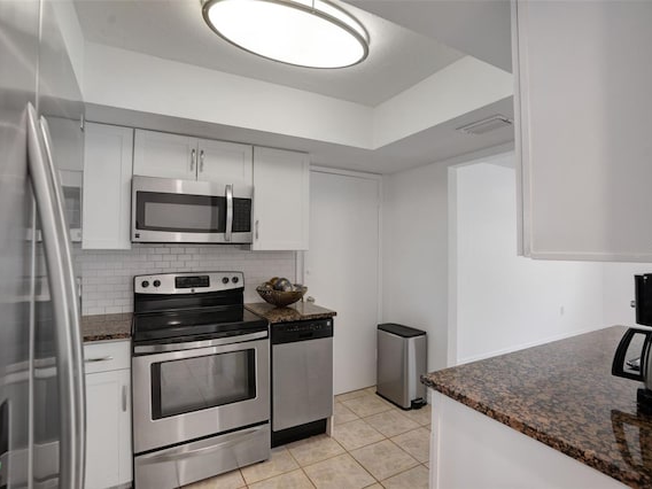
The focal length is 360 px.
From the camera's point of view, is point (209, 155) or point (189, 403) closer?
point (189, 403)

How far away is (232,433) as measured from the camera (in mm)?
2289

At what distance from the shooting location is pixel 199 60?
7.06ft

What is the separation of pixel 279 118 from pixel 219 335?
1486 millimetres

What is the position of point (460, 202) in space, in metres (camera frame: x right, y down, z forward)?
(1.27, -0.39, 3.34)

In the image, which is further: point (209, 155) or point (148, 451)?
point (209, 155)

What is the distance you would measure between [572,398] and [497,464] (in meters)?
0.33

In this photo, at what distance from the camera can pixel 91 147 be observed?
2.25 m

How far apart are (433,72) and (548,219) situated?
5.31 feet

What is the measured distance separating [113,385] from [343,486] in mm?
1478

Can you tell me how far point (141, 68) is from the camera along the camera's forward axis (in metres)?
2.09

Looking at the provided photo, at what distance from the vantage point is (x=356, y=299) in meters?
3.66

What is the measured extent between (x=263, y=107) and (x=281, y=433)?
228cm

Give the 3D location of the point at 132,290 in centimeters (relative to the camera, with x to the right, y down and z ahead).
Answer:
(-140, 34, 259)

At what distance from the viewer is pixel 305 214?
295 cm

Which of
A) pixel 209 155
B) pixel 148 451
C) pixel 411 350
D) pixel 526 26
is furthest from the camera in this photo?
pixel 411 350

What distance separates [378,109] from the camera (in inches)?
110

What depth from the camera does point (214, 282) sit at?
277 cm

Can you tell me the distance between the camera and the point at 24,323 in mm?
544

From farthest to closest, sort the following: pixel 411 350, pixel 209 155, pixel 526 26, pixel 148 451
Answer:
pixel 411 350 > pixel 209 155 > pixel 148 451 > pixel 526 26

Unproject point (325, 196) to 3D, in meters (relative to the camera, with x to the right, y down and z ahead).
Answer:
(0.00, -0.47, 3.49)

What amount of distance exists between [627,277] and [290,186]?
17.3 ft

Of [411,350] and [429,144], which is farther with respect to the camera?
[411,350]
